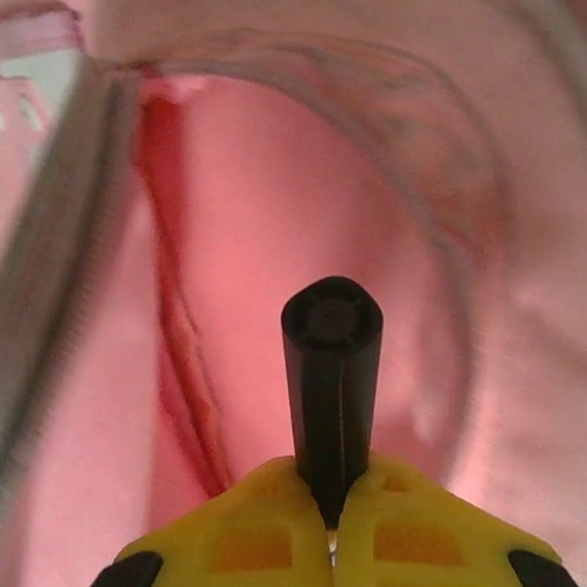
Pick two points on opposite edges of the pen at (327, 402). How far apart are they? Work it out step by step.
Physical size ≈ 1.2 cm
Endpoints: (290, 402), (374, 402)
Size in pixels = 374 − 290 = 84 px
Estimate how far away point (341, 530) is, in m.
0.068
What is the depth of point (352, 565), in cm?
6.0
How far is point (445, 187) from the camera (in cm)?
11.5
